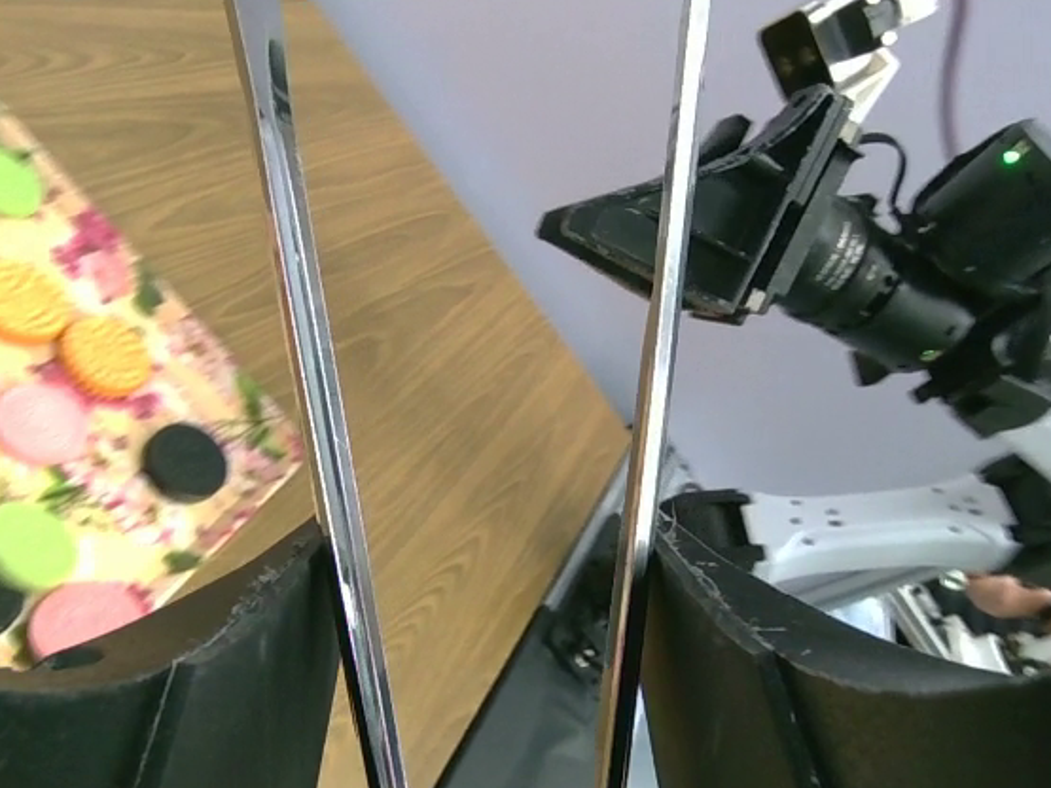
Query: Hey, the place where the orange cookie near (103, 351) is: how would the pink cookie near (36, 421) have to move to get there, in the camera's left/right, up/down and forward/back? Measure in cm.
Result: 1.3 cm right, 3.9 cm up, 3.8 cm forward
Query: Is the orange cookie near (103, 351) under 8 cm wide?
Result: yes
